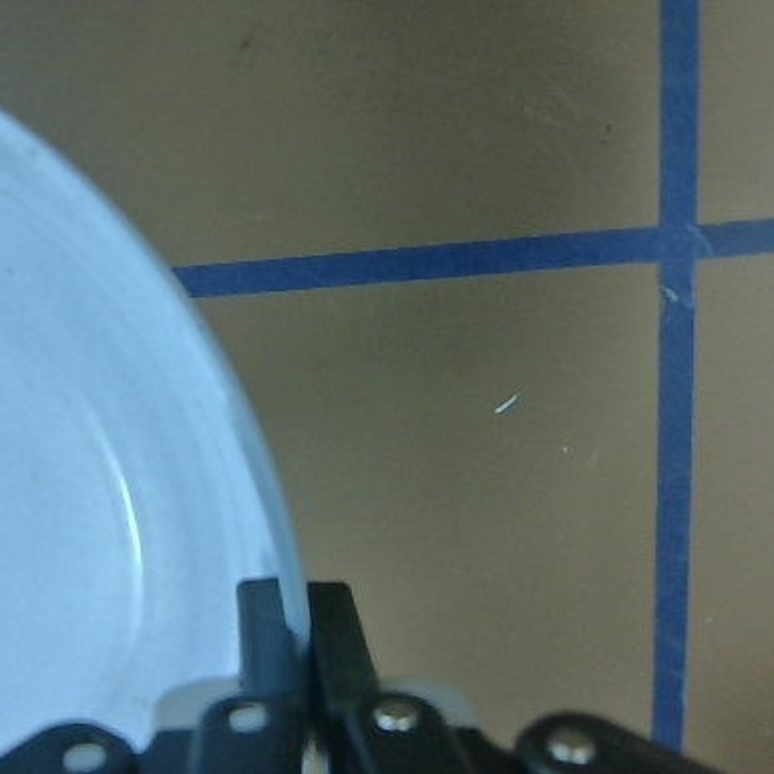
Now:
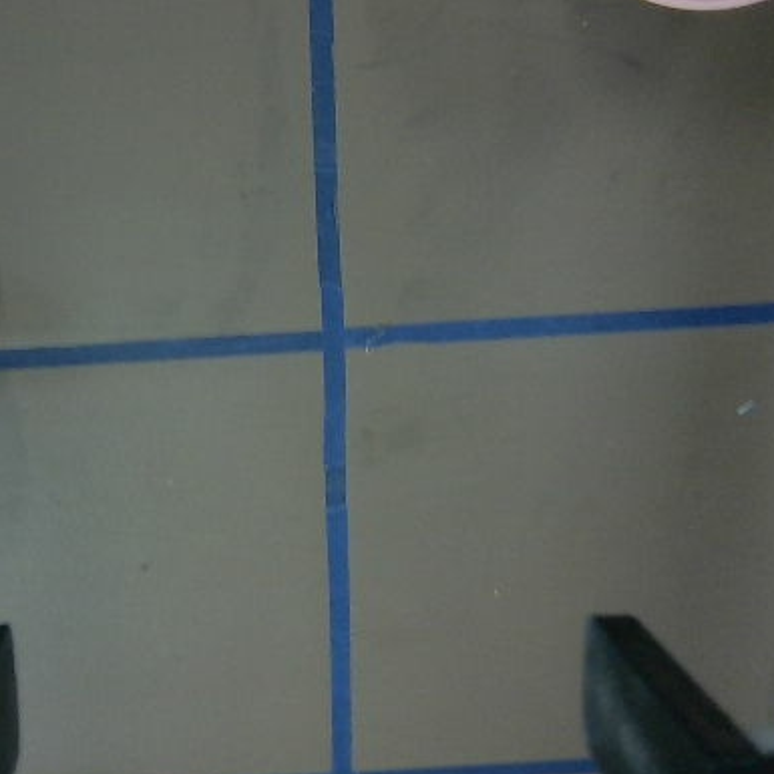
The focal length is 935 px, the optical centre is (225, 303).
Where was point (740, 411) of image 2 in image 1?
[496, 408]
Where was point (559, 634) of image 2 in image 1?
hidden
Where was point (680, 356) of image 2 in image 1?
[388, 325]
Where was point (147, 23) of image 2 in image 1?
out of view
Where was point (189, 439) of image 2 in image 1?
out of view
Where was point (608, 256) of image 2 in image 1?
[252, 171]
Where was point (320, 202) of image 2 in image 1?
out of view
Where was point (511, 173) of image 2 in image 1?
[84, 48]
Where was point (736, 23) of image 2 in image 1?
out of view
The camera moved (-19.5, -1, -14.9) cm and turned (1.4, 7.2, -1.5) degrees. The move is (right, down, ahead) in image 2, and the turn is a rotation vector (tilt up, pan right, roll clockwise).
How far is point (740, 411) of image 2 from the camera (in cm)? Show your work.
Match in image 1: (496, 408)
Lens distortion: small
Corrected for the turn = (496, 408) rotated by (-1.4, -7.2, 1.5) degrees = (370, 433)
Shift in x = 370 - 740 = -370 px
Pixels from centre = 370 - 225 = 145 px
Depth = (focal length × move right - pixels from centre × move ahead) / shift = (935 × (-19.5) - 145 × (-14.9)) / (-370) = (-18232.5 - (-2160.5)) / (-370) = -16072 / (-370) = 43.4 cm
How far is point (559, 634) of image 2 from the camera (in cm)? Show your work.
Match in image 1: hidden, so can't triangulate
Estimated depth ≈ 46.0 cm
